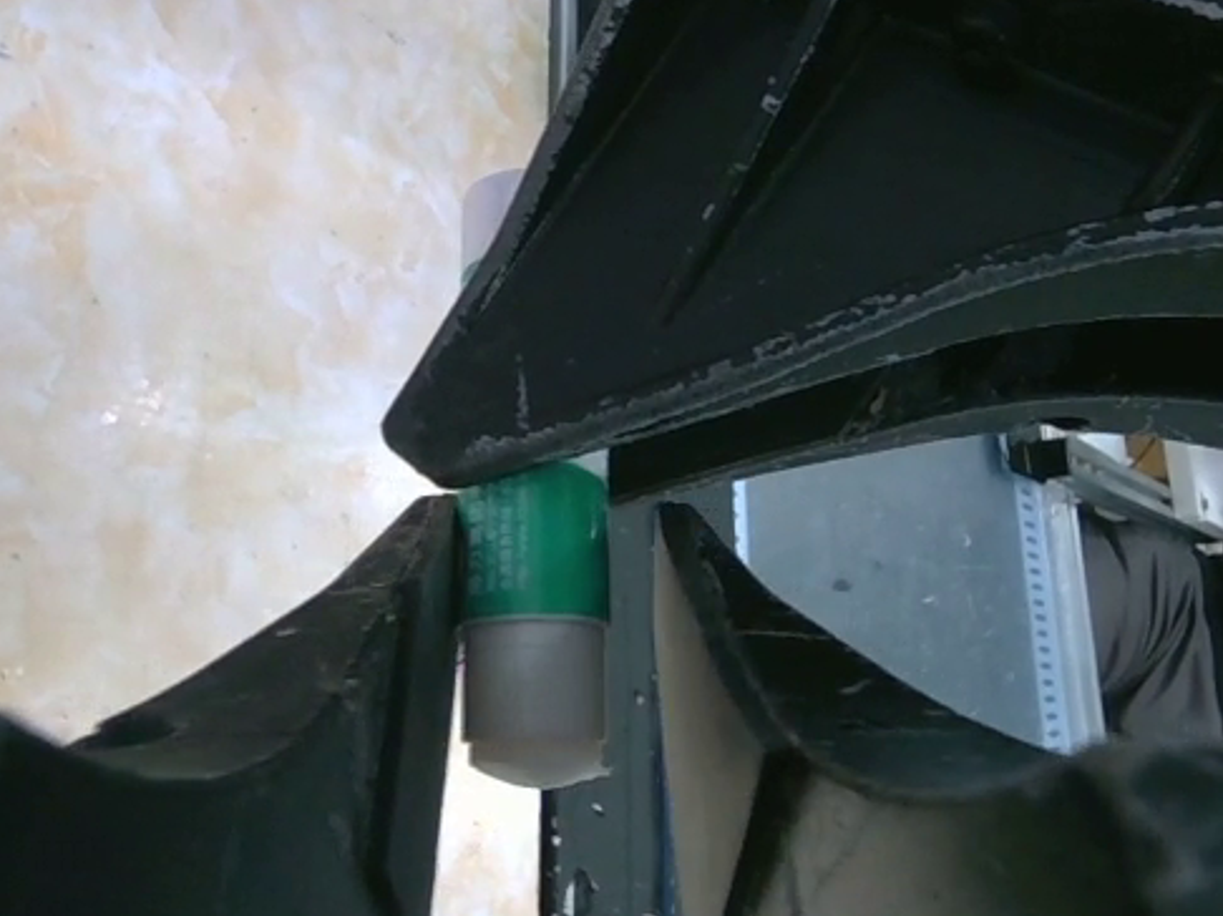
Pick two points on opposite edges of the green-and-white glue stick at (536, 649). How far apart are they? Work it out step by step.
True span ~ 3.7 cm
Edges: (532, 468), (539, 785)
Apparent span = sqrt((539 - 532)**2 + (785 - 468)**2) = 317 px
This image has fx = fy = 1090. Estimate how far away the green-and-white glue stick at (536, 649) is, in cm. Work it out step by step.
Depth = focal length * true span / apparent span = 1090 * 3.7 / 317 = 12.7 cm
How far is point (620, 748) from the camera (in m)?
0.430
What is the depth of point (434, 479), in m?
0.130
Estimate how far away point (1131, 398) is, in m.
0.133
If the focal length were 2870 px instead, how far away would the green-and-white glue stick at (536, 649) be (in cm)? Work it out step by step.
Depth = focal length * true span / apparent span = 2870 * 3.7 / 317 = 33.5 cm
